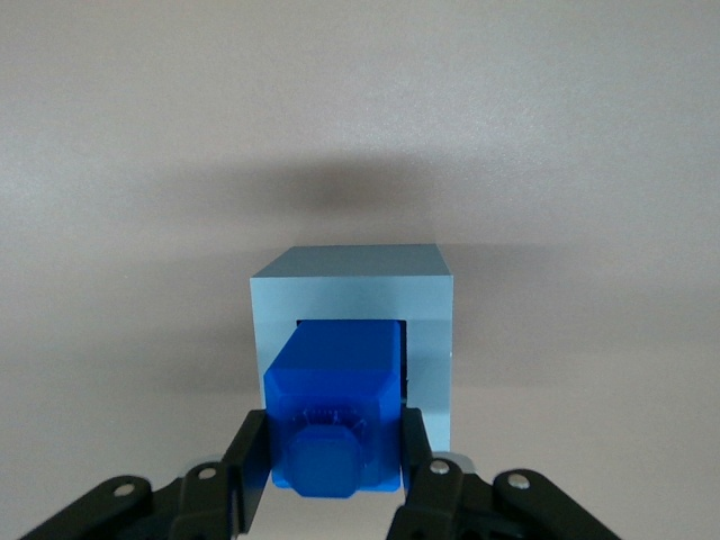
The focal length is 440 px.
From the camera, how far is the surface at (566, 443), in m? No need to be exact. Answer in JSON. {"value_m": 0.29}
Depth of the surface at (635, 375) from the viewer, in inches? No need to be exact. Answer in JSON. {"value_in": 11}
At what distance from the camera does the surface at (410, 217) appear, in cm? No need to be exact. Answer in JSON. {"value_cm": 26}
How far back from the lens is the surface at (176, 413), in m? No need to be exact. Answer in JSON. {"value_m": 0.31}
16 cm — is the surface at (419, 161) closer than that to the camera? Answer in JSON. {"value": false}
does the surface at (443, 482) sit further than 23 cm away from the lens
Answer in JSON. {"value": false}
